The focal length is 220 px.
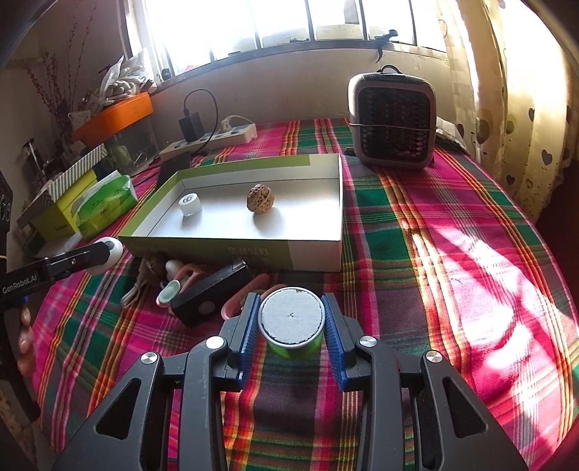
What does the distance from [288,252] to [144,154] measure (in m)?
0.647

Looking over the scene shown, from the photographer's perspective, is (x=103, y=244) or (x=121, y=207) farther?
(x=121, y=207)

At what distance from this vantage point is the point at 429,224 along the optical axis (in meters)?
0.194

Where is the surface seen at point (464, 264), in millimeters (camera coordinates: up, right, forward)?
(-24, 155, 153)

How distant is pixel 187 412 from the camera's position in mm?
42

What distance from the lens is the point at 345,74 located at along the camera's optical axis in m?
0.453

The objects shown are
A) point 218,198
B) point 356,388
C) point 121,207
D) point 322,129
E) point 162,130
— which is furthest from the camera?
point 162,130

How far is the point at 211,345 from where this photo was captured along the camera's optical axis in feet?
0.242

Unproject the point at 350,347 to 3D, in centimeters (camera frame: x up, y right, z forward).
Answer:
(-4.1, 2.3, 7.3)

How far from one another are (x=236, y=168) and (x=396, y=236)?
21.6 centimetres

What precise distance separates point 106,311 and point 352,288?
9.92 inches

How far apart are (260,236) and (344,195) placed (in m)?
0.108

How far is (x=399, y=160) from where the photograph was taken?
0.264m

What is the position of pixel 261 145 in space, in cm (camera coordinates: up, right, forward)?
(18.0, -5.6, 42.1)

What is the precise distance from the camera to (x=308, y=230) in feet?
0.701

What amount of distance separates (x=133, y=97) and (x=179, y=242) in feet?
1.851

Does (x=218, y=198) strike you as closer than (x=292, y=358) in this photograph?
No

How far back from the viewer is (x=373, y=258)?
0.579 feet

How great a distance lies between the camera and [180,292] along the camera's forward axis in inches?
6.24

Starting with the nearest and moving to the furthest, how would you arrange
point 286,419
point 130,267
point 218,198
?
point 286,419 → point 130,267 → point 218,198

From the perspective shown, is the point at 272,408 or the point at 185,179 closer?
the point at 272,408

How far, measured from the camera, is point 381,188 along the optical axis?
0.253 meters

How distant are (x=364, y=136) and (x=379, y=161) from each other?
42 mm
